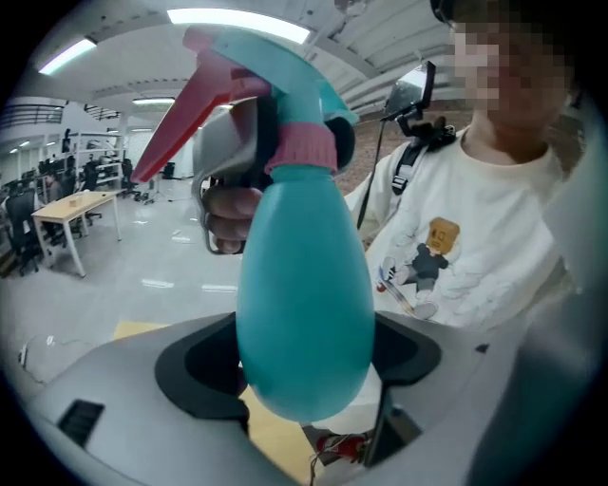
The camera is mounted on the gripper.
distance the collar seen at (x=307, y=146) and the point at (x=256, y=242)
Roughly is fine. Say it as you would aloud. (Use skip if it's out of view.)
two inches
Estimate how far the point at (x=286, y=216) lies from the point at (x=221, y=227) in the physical scene. Roughly is fine. Say it as you would aloud.
three inches
